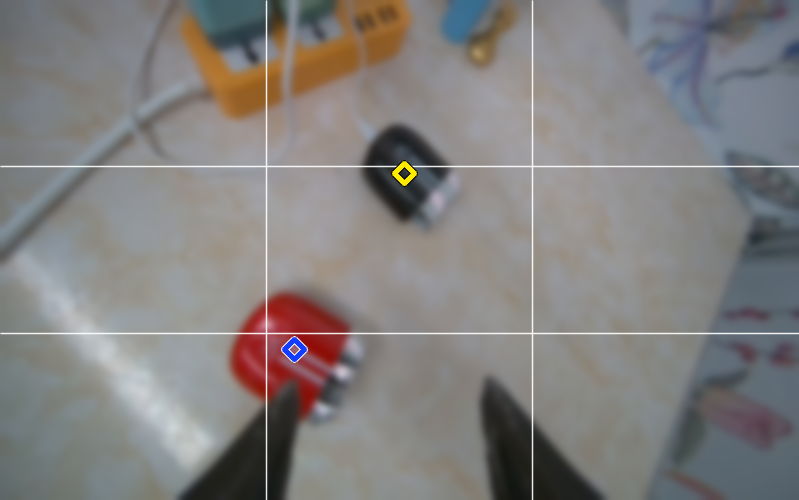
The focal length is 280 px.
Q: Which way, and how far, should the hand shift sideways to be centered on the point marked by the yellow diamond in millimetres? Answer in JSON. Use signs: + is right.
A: {"right_mm": 8}
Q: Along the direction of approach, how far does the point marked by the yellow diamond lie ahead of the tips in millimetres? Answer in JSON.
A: {"result_mm": 131}
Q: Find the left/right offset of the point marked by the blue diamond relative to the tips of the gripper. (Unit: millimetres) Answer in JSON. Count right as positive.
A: {"right_mm": -54}
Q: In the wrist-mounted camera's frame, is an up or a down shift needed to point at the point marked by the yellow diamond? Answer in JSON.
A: {"result": "up"}
